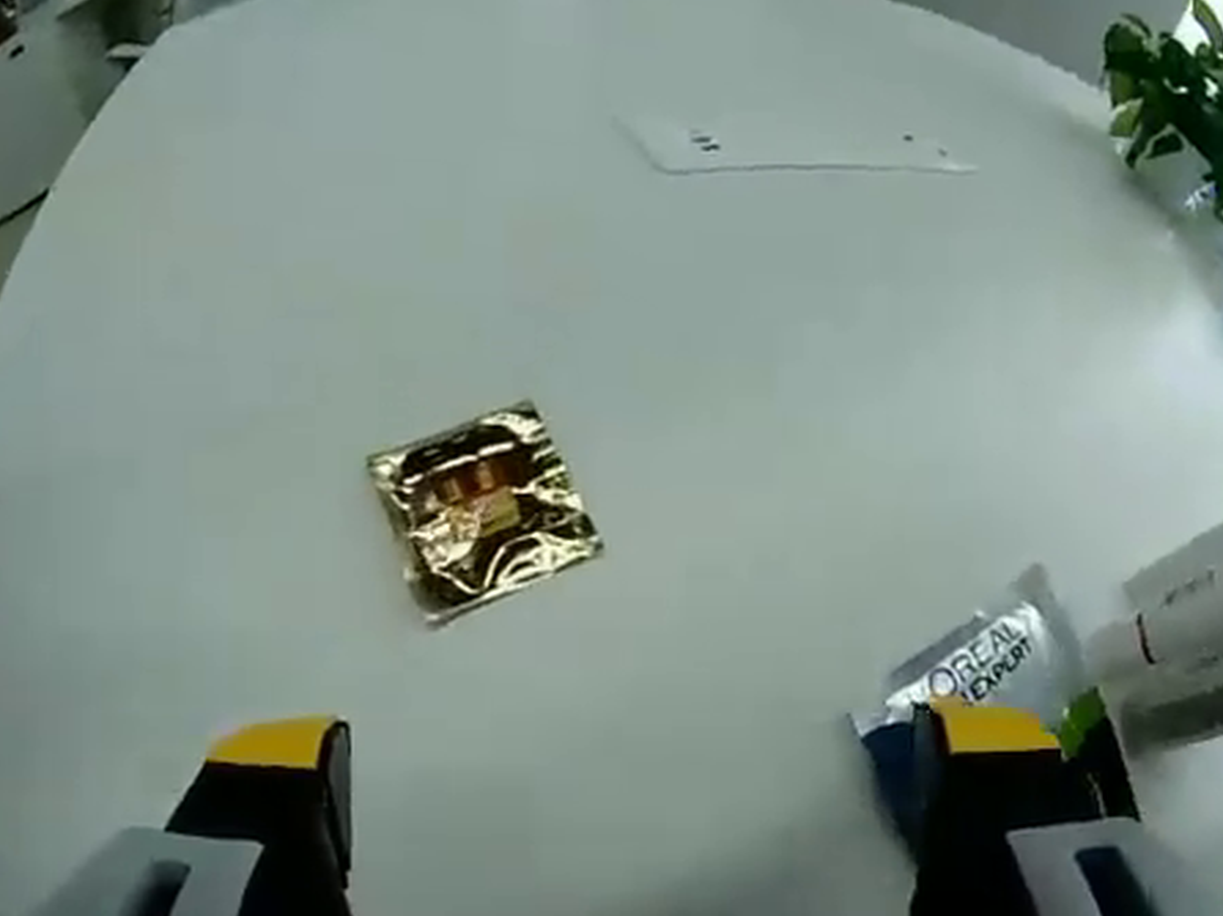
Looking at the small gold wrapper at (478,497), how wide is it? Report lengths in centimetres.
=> 6.0
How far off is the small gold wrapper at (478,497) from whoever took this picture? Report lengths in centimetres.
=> 18.8
